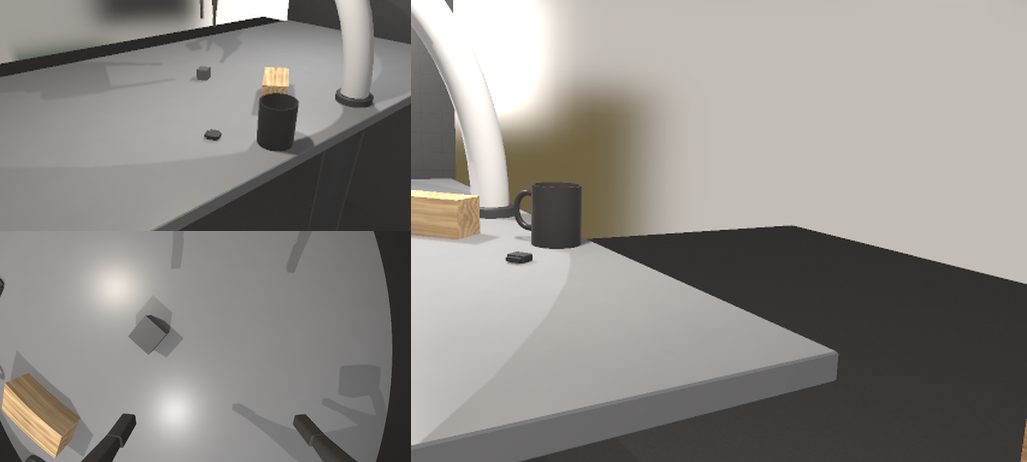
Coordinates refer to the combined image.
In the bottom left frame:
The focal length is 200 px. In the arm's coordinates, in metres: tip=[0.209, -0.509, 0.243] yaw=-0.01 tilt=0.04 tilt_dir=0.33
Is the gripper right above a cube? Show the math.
Cube: at (148, 333)
Going straight down, the gripper lands at: (205, 365)
Offset right in the picture ≈ -0.070 m
Offset up in the picture ≈ 0.046 m
Picture right, in the arm's axes = (cos(yaw), sin(yaw)) = (cos(-0.01), sin(-0.01)) = (1.000, -0.010)
Picture up, in the arm's axes = (-sin(yaw), cos(yaw)) = (0.010, 1.000)
Move = offset right × picture right + offset up × picture up = -0.070 × (1.000, -0.010) + 0.046 × (0.010, 1.000) = (-0.070, 0.047) m
Target = tip + move = (0.209, -0.509) + (-0.070, 0.047) = (0.139, -0.462) m
Distance to move = √((-0.070)² + 0.047²) = 0.084 m
Lined up (within 0.02 m)? 0.084 ≥ 0.02, so no
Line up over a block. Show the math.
Block: at (39, 414)
Going straight down, the gripper lands at: (205, 365)
Offset right in the picture ≈ -0.251 m
Offset up in the picture ≈ -0.072 m
Picture right, in the arm's axes = (cos(yaw), sin(yaw)) = (cos(-0.01), sin(-0.01)) = (1.000, -0.010)
Picture up, in the arm's axes = (-sin(yaw), cos(yaw)) = (0.010, 1.000)
Move = offset right × picture right + offset up × picture up = -0.251 × (1.000, -0.010) + (-0.072) × (0.010, 1.000) = (-0.252, -0.069) m
Target = tip + move = (0.209, -0.509) + (-0.252, -0.069) = (-0.043, -0.578) m
Distance to move = √((-0.252)² + (-0.069)²) = 0.261 m
Lined up to begin with (within 0.02 m)? 0.261 ≥ 0.02, so no
